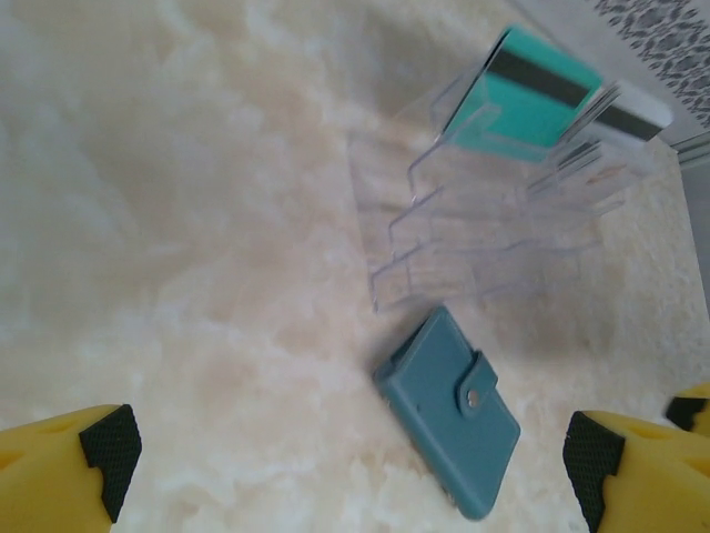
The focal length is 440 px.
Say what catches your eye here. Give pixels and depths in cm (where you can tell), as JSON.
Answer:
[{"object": "teal credit card", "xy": [529, 96], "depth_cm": 21.6}, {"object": "clear tray", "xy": [488, 222]}, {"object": "card holder", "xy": [449, 412], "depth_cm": 24.9}]

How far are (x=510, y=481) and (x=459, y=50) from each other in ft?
1.122

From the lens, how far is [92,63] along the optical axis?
189mm

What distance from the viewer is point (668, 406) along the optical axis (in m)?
0.231

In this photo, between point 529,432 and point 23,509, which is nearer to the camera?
point 23,509

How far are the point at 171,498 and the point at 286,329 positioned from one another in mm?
87

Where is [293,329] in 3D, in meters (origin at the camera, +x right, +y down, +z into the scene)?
(-0.027, 0.030, 0.221)

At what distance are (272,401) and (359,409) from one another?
0.173ft

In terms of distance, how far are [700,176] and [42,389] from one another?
925 millimetres

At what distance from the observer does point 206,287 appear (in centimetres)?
19.9

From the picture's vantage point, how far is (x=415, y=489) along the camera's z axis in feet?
0.809

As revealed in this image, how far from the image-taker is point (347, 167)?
26.7 centimetres

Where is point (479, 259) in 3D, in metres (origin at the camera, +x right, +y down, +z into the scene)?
(0.099, -0.008, 0.328)

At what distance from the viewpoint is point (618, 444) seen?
7.7 cm

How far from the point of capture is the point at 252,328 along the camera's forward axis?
20.8 centimetres

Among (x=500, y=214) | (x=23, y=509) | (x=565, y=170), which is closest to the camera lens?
(x=23, y=509)

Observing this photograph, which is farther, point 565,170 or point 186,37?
point 565,170

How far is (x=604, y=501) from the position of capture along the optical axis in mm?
81
